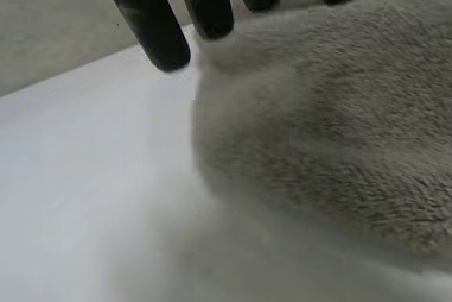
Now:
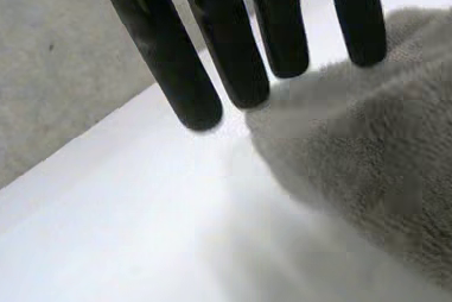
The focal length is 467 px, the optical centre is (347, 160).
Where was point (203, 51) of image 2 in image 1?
[118, 53]
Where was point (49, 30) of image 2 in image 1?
out of view
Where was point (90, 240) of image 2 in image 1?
out of view
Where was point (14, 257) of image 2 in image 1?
out of view
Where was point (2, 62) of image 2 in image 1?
out of view
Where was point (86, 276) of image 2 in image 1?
out of view
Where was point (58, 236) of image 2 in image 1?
out of view
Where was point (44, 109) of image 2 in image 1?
out of view
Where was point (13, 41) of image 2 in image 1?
out of view
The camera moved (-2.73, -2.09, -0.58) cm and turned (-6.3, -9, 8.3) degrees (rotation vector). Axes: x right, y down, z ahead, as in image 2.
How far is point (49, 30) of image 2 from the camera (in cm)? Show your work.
Match in image 1: out of view, so can't triangulate
Depth by eye ≈ 53.8 cm
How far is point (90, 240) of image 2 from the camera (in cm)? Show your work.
Match in image 1: out of view, so can't triangulate
Depth by eye ≈ 34.5 cm
